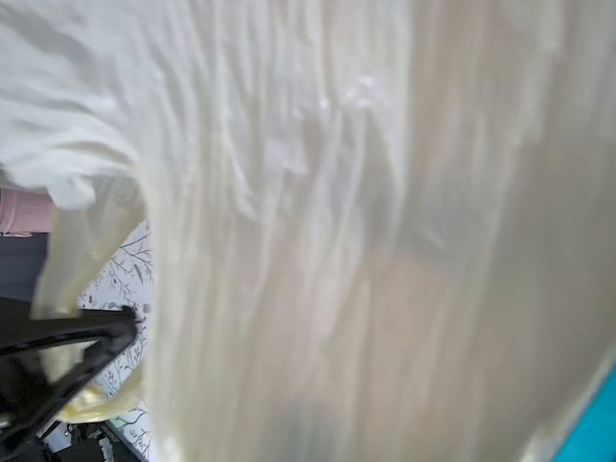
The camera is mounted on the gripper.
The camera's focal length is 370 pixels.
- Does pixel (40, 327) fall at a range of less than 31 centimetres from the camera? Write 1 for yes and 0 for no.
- 1
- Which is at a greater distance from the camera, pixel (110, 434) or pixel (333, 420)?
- pixel (110, 434)
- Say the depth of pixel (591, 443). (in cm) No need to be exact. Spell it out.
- thirteen centimetres
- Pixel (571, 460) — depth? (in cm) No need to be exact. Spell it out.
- fourteen centimetres
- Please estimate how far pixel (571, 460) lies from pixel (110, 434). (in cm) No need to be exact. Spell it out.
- fifty-seven centimetres
